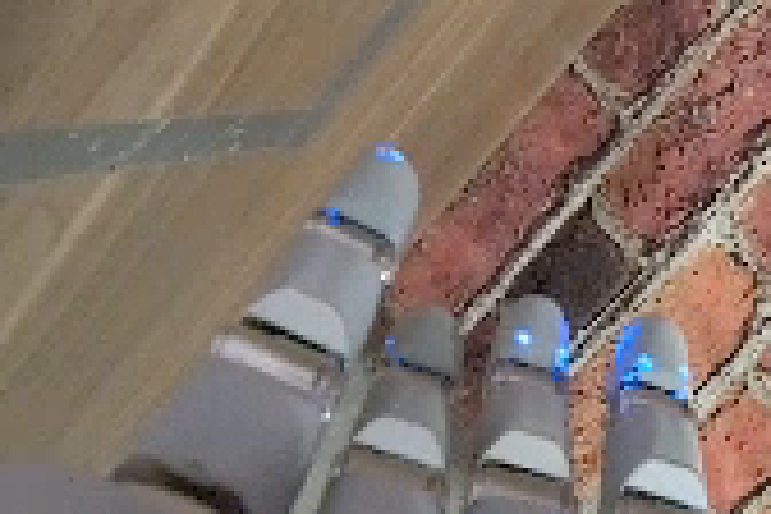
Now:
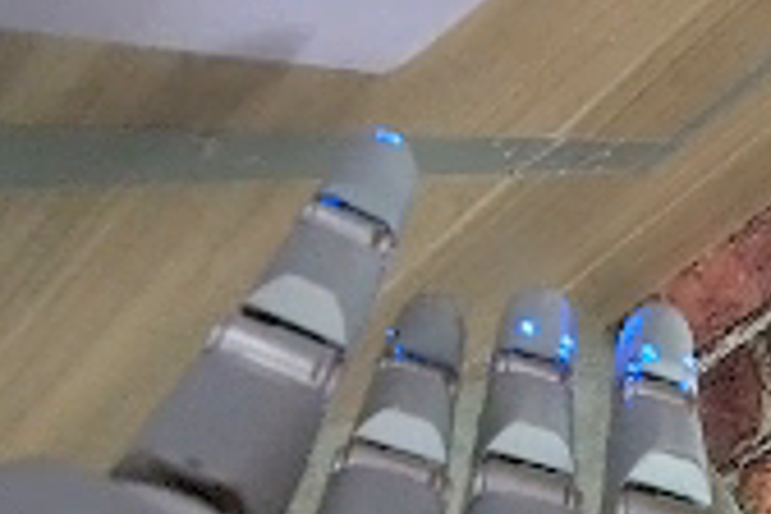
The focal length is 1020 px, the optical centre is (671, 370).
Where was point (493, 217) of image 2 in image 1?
[117, 226]
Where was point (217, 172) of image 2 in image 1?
out of view
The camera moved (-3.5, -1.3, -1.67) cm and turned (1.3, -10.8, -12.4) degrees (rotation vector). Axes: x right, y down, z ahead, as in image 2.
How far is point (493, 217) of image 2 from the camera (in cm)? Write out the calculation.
Same point in image 1: (117, 226)
Lens distortion: small, but non-square pixels can throw off triangulation
Depth by eye ≈ 35.8 cm
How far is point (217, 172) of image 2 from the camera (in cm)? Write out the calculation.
Same point in image 1: out of view, so can't triangulate
Depth by eye ≈ 22.2 cm
